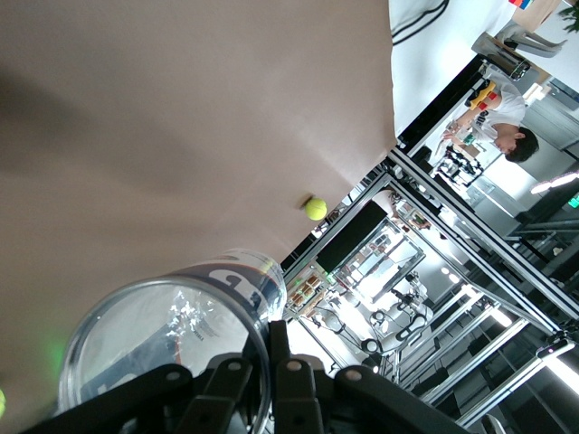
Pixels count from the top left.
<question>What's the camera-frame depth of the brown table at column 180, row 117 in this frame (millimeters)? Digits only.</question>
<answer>407</answer>
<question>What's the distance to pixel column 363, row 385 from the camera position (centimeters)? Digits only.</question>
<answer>10.8</answer>
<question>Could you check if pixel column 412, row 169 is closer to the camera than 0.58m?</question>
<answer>no</answer>
